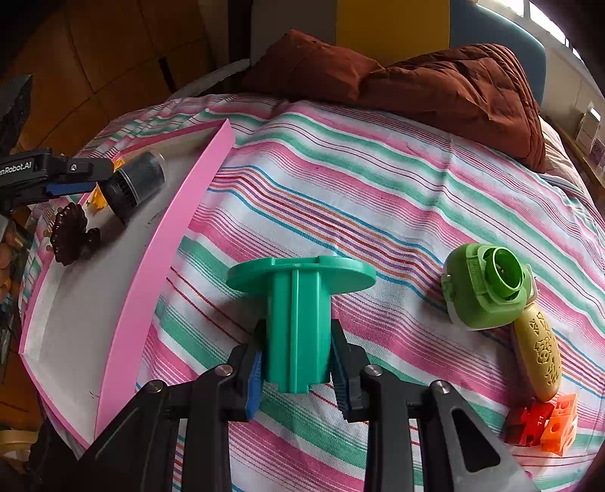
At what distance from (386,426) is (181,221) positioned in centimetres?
16.6

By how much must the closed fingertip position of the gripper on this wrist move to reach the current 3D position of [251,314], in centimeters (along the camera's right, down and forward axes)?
(-2.7, -0.8, 0.0)

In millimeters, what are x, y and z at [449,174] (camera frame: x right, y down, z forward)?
(146, -86, 175)

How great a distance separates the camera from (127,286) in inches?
5.62

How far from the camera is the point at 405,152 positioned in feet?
0.637

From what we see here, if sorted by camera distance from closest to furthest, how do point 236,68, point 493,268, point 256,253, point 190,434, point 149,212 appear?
point 190,434
point 493,268
point 256,253
point 149,212
point 236,68

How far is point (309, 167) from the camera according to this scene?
0.188 metres

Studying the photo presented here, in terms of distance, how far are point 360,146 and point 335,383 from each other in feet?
0.672

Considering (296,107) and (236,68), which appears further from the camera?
(236,68)

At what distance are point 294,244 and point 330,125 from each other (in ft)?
0.533

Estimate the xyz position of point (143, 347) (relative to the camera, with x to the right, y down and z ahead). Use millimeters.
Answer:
(-95, 51, 114)

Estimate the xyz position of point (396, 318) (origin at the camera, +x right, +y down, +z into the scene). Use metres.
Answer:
(0.056, 0.030, 0.120)

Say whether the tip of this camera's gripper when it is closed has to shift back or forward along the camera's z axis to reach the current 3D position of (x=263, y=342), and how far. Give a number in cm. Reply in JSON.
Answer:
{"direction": "back", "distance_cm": 3.1}

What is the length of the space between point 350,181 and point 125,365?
0.668 feet

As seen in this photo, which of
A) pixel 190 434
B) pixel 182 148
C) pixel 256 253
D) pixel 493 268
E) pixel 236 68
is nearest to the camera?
pixel 190 434

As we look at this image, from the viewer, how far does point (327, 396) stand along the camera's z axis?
104 mm

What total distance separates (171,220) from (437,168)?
23.2cm

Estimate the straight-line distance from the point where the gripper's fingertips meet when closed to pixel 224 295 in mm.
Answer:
49

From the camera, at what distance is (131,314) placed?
10.4cm

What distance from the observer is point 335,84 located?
22.2 cm

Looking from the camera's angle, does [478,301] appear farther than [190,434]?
Yes

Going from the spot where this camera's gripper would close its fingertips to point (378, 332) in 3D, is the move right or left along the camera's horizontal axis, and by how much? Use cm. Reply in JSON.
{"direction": "right", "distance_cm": 4.3}

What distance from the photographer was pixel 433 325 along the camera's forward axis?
0.117 m

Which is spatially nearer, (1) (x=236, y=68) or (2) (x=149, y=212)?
(2) (x=149, y=212)

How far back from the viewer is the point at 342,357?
88 millimetres

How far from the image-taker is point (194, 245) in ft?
0.472

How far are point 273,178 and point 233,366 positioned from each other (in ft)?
0.480
